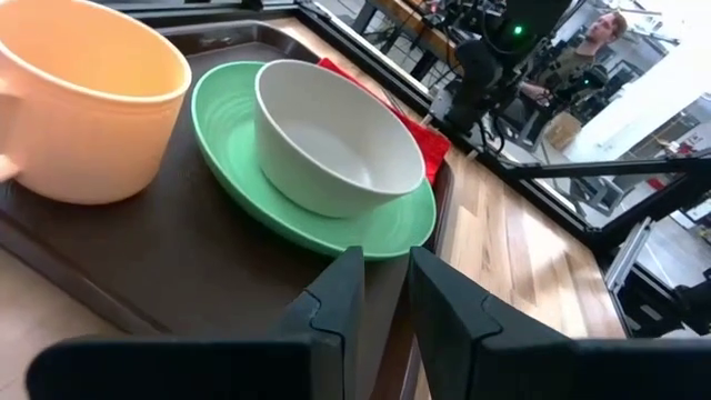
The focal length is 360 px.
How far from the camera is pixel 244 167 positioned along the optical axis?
12.39 inches

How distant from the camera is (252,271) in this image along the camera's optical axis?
0.854 ft

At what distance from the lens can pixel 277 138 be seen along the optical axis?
0.267 meters

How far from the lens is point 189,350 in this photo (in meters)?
0.036

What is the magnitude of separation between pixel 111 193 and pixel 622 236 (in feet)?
2.626

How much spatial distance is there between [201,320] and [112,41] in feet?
0.595

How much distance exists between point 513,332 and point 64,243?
9.48 inches

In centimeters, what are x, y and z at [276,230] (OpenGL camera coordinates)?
(-6.1, -2.0, -26.6)

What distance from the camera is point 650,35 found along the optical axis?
3.793 meters

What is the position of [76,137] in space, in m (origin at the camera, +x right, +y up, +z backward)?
(-0.142, 0.033, -0.179)

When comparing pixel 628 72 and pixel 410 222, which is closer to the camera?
pixel 410 222

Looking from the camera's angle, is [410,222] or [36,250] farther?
[410,222]

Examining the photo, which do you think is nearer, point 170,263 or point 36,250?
point 36,250

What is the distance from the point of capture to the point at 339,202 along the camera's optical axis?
0.969 feet

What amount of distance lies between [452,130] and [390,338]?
48.3cm

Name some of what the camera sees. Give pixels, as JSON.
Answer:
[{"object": "person", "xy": [606, 32]}]

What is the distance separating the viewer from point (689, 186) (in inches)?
23.74

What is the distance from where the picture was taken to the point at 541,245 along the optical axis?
23.29 inches
